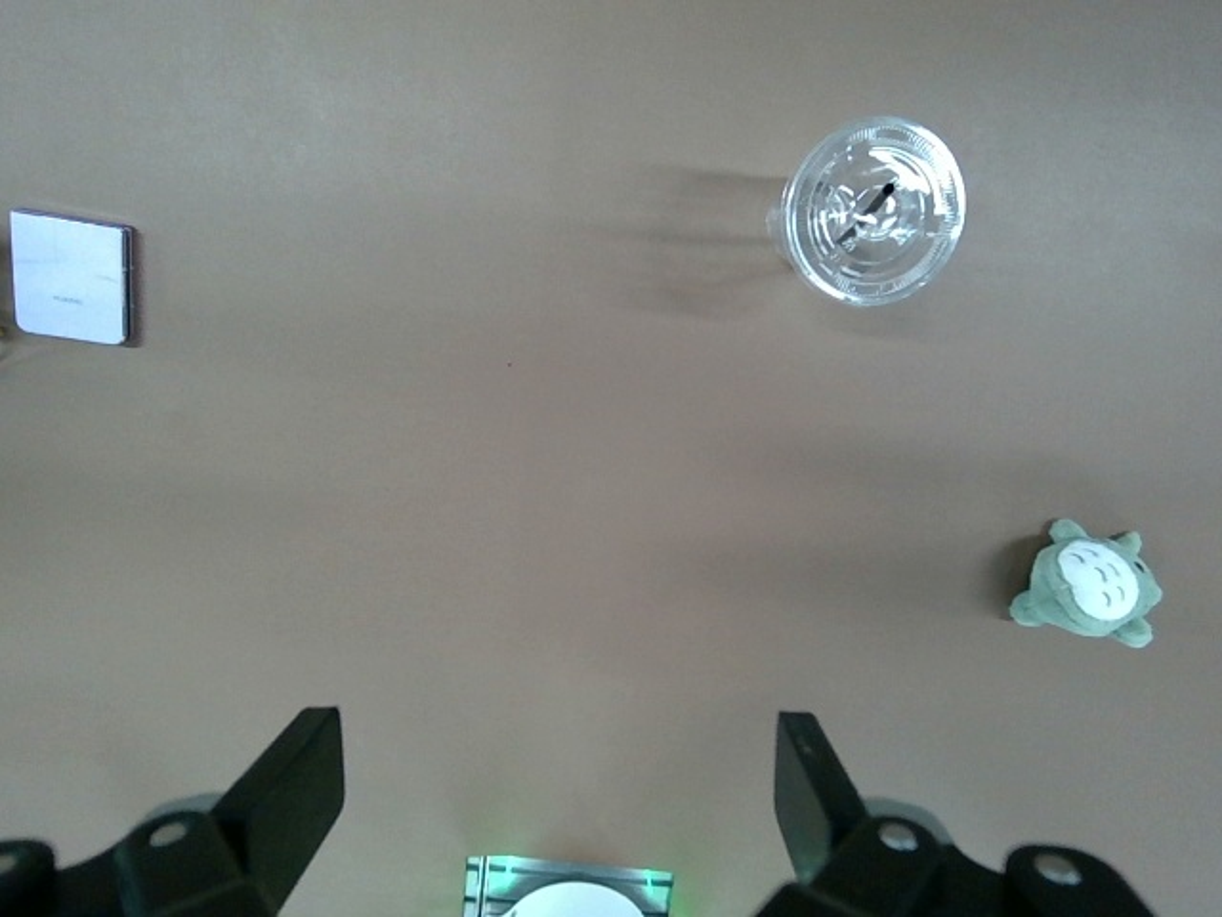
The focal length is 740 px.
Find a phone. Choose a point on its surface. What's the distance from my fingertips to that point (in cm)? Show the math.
Where the fingertips would meet: pixel (567, 730), depth: about 16.4 cm
Phone: pixel (73, 277), depth: about 52.0 cm
Ahead = object depth - fingertip depth = 52.0 - 16.4 = 35.6 cm
Right of the fingertips: about -37.4 cm
Down from the fingertips: about -19.0 cm
Distance = sqrt(ahead^2 + right^2 + down^2) = sqrt(35.6^2 + (-37.4)^2 + (-19.0)^2) = 55.0 cm
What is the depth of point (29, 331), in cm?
52.8
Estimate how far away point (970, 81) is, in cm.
51.3
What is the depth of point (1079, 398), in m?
0.578
